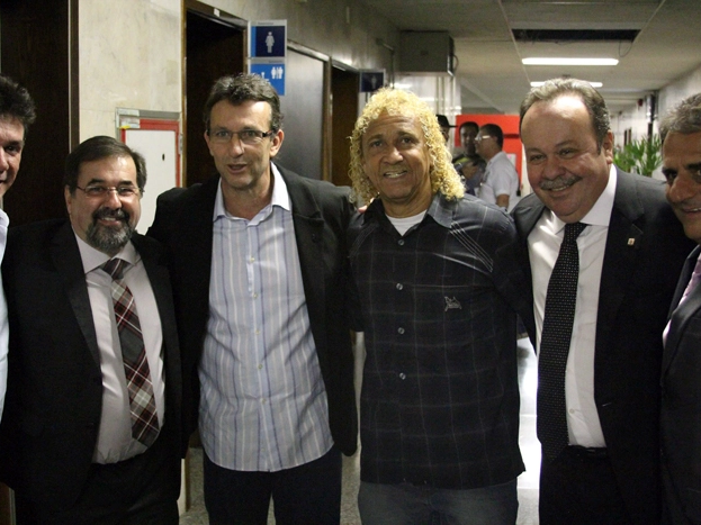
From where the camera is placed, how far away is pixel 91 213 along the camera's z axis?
220cm

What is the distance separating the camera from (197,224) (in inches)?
94.6

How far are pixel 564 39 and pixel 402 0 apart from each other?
363 centimetres

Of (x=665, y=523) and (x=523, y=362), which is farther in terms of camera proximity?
(x=523, y=362)

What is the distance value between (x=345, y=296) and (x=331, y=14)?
445 centimetres

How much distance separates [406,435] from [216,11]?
8.74 feet

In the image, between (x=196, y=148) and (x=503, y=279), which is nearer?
(x=503, y=279)

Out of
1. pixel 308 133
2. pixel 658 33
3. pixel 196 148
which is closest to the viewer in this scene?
pixel 196 148

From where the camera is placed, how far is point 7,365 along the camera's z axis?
80.7 inches

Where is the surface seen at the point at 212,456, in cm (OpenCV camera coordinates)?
(-41, 58, 240)

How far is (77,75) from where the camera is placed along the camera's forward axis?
9.41ft

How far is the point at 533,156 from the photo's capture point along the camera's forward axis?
2137 millimetres

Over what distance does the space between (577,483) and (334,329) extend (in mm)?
802

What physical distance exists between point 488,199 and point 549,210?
505 cm

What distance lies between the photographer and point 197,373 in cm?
244

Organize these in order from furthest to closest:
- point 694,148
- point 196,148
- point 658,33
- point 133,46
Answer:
point 658,33
point 196,148
point 133,46
point 694,148

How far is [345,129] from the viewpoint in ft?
25.0

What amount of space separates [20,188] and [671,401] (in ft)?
7.71

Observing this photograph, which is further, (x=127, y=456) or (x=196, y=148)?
(x=196, y=148)

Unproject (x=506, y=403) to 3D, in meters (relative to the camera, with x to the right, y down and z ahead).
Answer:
(0.43, 0.38, 2.20)

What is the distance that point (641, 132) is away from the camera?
845 inches

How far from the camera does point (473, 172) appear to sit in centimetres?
781

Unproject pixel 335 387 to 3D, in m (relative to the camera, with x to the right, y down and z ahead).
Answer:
(-0.04, 0.37, 2.40)
